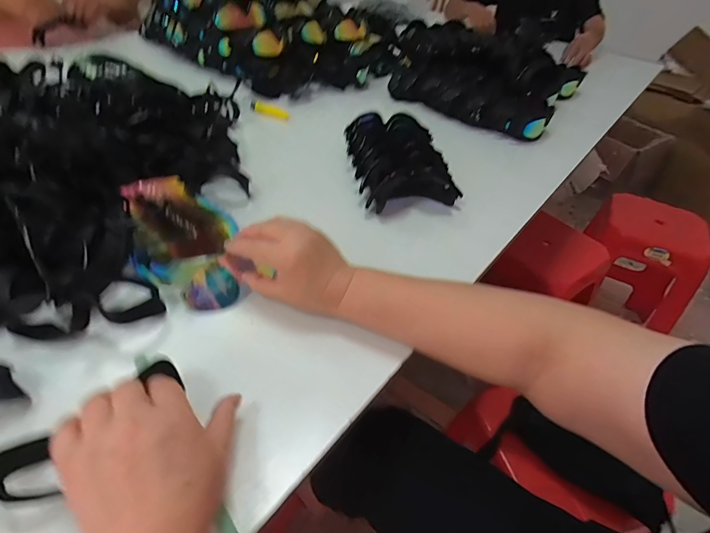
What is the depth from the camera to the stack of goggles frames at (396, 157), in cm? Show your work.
Edge pixels: (345, 128), (462, 196)
True span across the view ≈ 22.2 cm
Apparent span = √((462 - 345)² + (196 - 128)²) = 135 px
Focal length ≈ 420 px
Depth = focal length × true span / apparent span = 420 × 22.2 / 135 = 69.1 cm
